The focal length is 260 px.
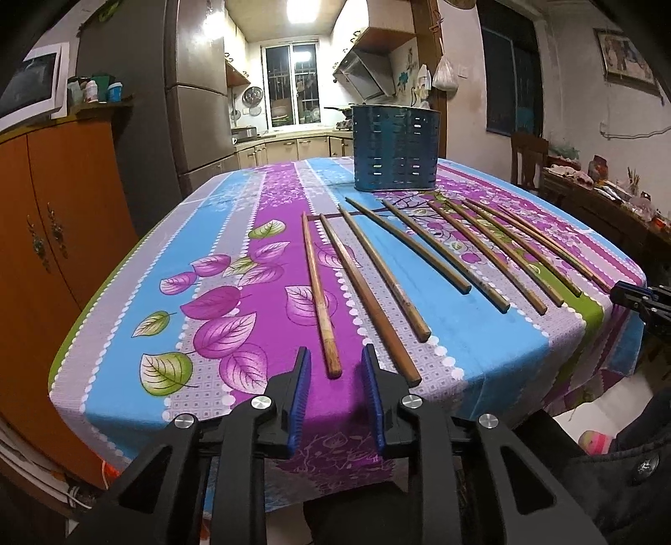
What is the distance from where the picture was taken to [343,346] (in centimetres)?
14.4

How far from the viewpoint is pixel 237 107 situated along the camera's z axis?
2.714 m

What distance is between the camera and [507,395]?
12.9 centimetres

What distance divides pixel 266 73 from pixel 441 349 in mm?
4004

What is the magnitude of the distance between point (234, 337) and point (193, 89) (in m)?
1.077

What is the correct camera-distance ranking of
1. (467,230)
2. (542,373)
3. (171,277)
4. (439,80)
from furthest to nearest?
(439,80), (467,230), (171,277), (542,373)

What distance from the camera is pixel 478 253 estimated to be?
0.222 meters

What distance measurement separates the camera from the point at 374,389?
0.087 metres

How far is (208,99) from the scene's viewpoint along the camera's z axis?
2.664 ft

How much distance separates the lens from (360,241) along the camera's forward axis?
0.814ft

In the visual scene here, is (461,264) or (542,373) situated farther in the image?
(461,264)

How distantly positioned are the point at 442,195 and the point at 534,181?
2.014 meters

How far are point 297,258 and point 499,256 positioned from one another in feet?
0.645

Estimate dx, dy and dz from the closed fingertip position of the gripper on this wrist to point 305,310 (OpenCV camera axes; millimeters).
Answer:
(-19, -19, 40)

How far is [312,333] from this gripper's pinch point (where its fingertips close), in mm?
27

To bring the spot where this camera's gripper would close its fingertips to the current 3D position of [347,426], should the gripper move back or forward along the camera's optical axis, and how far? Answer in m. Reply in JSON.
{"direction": "back", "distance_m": 0.019}

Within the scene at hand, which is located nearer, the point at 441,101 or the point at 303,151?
the point at 441,101

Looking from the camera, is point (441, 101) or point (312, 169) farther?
point (441, 101)

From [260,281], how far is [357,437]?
13.7 centimetres

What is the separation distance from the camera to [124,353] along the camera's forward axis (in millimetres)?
137

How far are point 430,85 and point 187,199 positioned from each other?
1.620m

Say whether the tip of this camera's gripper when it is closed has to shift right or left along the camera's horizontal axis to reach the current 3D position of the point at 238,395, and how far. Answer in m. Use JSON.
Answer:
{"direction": "left", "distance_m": 0.049}

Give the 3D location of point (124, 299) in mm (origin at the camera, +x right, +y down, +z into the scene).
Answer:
(-205, 13, 191)

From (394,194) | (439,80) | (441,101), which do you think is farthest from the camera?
(441,101)

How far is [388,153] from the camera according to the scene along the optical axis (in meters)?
0.356

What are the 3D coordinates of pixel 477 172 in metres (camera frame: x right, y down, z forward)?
(0.400, -0.316, 0.596)

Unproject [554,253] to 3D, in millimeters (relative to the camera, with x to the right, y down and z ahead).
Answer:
(261, -38, 222)
